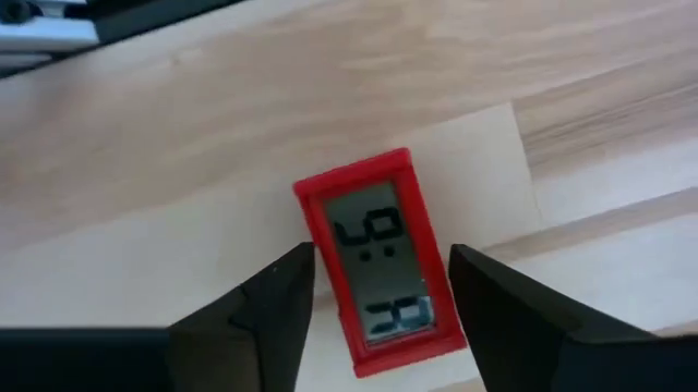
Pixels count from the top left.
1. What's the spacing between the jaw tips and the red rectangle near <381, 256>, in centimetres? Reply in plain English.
The separation between the fingertips and the red rectangle near <381, 256> measures 1.1 centimetres.
